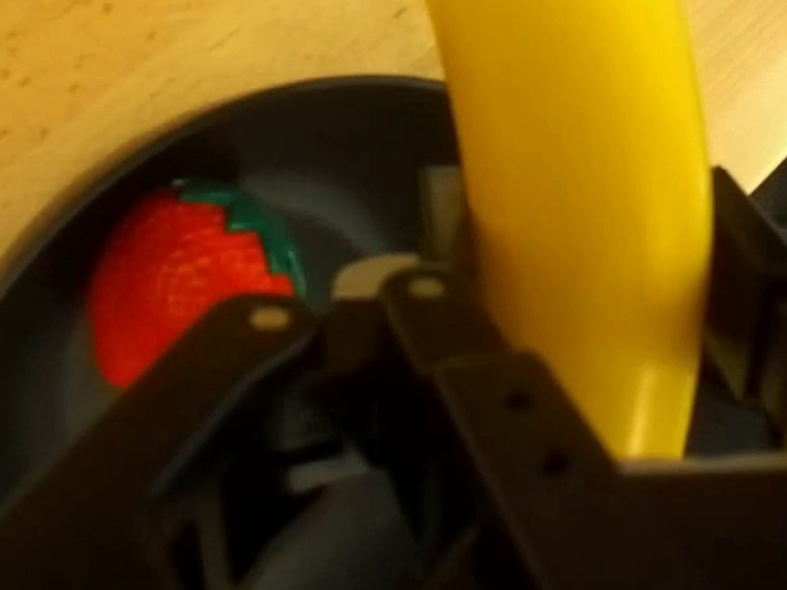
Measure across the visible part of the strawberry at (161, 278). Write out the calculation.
Real size ~ 4.6 cm
Edge pixels: (90, 316), (275, 219)
Size in the image = sqrt((275 - 90)**2 + (316 - 219)**2) = 209 px
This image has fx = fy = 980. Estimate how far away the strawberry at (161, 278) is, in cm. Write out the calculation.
Depth = focal length * real size / size in the image = 980 * 4.6 / 209 = 21.6 cm
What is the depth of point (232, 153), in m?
0.231
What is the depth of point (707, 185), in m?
0.142
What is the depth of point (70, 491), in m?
0.089
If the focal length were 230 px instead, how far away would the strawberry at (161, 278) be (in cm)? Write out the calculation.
Depth = focal length * real size / size in the image = 230 * 4.6 / 209 = 5.1 cm
